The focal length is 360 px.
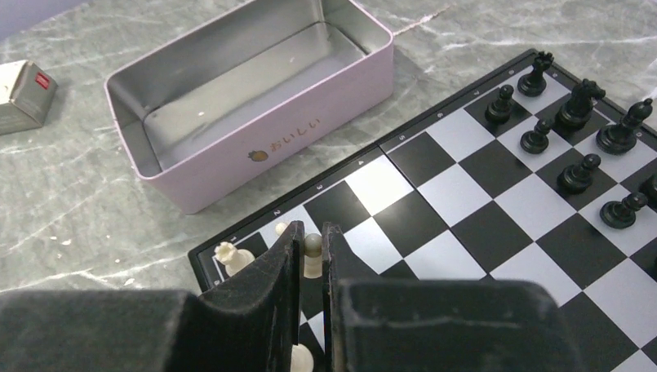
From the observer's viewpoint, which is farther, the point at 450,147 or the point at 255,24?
the point at 255,24

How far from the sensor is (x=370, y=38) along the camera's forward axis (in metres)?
0.271

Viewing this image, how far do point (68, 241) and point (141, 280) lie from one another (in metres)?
0.075

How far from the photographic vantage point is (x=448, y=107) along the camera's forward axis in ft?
0.809

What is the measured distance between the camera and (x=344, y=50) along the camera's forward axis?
30.5 cm

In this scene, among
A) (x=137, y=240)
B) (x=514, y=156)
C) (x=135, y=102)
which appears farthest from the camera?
(x=135, y=102)

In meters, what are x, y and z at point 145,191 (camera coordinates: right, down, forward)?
(-0.141, 0.004, 0.272)

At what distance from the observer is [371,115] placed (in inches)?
10.76

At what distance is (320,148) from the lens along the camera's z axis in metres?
0.266

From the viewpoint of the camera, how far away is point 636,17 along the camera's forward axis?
0.281m

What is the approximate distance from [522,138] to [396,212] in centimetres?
9.4

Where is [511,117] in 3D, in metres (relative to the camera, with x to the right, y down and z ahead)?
(0.122, -0.046, 0.234)

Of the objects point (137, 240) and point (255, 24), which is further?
point (255, 24)

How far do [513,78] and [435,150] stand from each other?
0.082m

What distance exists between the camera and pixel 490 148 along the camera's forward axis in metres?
0.226

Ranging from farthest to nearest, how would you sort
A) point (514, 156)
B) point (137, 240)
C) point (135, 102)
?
point (135, 102), point (137, 240), point (514, 156)

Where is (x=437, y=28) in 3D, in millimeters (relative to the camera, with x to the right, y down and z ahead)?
(95, -138, 308)

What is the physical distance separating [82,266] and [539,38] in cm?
39.0

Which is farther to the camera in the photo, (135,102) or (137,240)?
(135,102)

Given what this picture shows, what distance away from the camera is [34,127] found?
1.063ft

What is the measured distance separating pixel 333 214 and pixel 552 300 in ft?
0.612

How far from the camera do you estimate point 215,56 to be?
0.301 m

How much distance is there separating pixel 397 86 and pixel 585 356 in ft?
0.688
